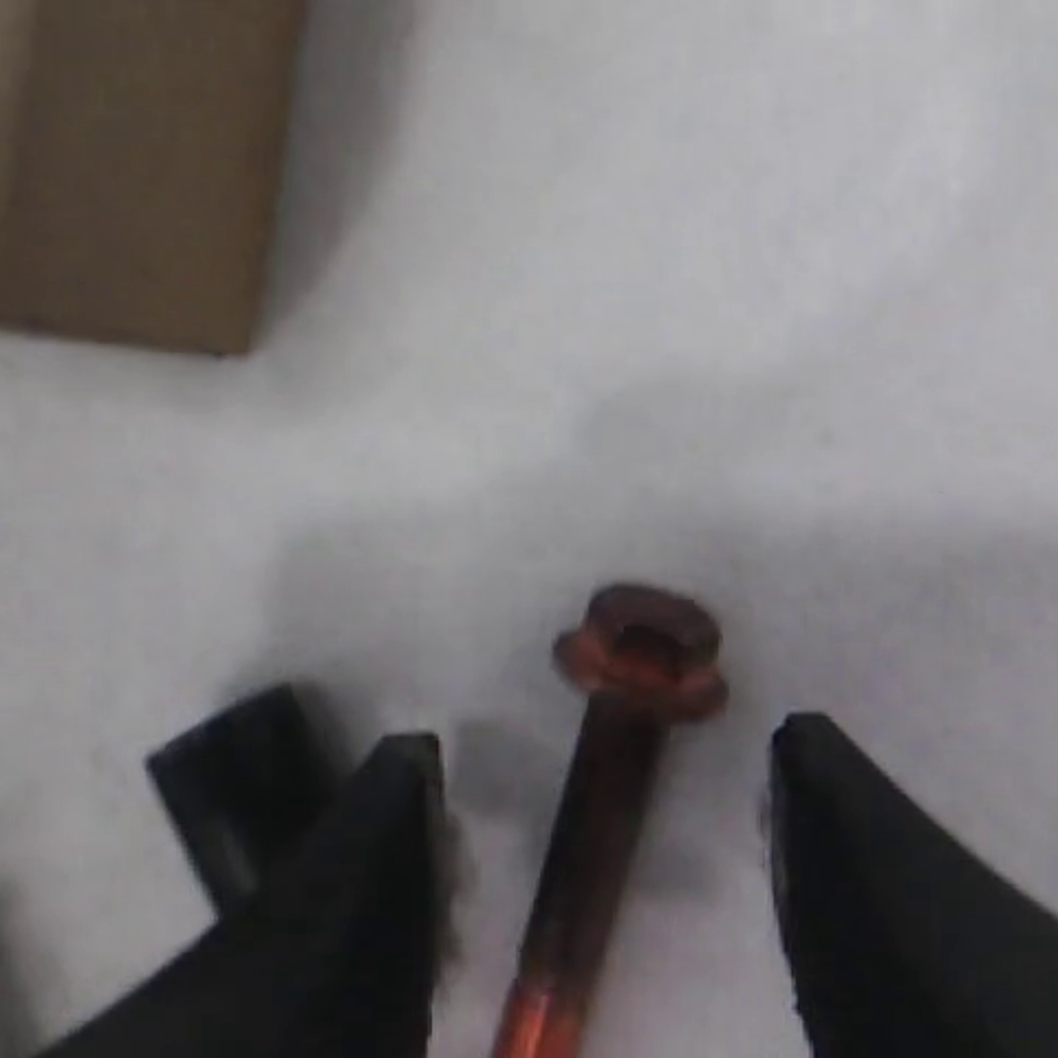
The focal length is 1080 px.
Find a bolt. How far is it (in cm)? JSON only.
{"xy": [644, 649], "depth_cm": 12.7}
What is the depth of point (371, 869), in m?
0.082
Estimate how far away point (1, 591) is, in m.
0.143
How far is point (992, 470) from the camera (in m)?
0.133
